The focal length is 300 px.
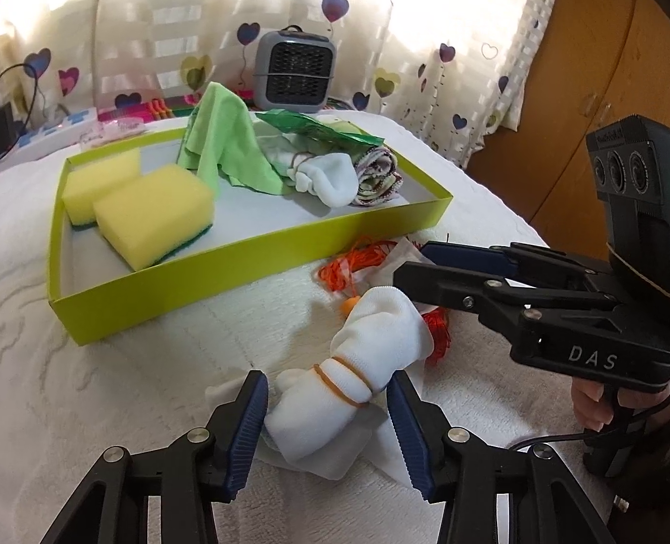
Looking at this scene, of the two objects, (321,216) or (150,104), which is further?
(150,104)

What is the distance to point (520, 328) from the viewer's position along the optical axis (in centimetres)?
8.5

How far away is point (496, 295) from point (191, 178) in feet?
0.55

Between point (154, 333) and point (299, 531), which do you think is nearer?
point (299, 531)

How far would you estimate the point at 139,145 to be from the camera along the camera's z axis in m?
0.18

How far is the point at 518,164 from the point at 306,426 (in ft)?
3.53

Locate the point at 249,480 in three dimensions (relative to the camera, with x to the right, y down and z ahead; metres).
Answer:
(-0.033, 0.081, 0.092)

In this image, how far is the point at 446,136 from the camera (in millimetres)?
846

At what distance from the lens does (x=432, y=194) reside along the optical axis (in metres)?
0.25

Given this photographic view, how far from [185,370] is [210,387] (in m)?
0.01

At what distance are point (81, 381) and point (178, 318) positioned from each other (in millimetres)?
60

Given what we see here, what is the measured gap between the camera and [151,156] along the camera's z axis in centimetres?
19.1

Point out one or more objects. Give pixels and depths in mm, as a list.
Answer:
- rolled white sock (364,373): 106 mm
- green cloth (228,146): 189 mm
- lime-green tray (228,272): 136 mm
- white towel-covered worktop (83,407): 85 mm

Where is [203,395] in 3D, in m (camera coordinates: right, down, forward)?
(-0.057, 0.052, 0.111)

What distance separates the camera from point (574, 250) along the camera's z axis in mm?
784

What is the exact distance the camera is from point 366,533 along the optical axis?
0.282 ft

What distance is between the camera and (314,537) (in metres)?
0.08

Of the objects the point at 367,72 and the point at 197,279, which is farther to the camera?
the point at 367,72
